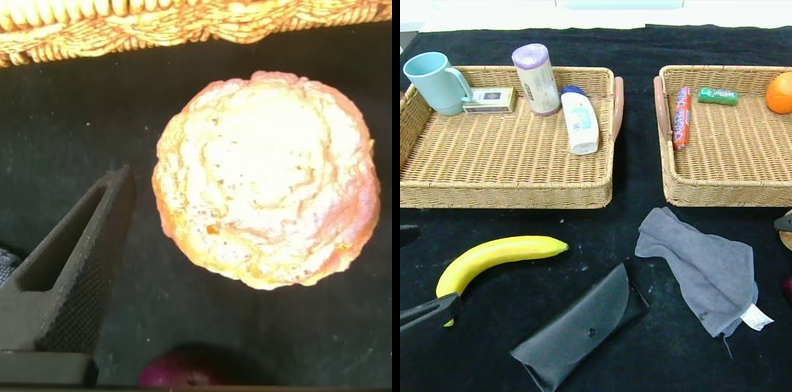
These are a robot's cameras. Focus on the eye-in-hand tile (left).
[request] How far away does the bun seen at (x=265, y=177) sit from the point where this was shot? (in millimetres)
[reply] roughly 91 mm
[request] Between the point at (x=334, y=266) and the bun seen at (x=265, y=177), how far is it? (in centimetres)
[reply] roughly 4.2 cm
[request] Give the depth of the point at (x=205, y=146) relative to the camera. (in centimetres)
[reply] roughly 9.5 cm
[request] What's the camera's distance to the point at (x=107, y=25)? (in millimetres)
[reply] roughly 105 mm
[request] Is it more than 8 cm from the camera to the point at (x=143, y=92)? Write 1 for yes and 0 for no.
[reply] 1
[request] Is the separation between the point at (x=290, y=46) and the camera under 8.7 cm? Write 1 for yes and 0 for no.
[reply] 0
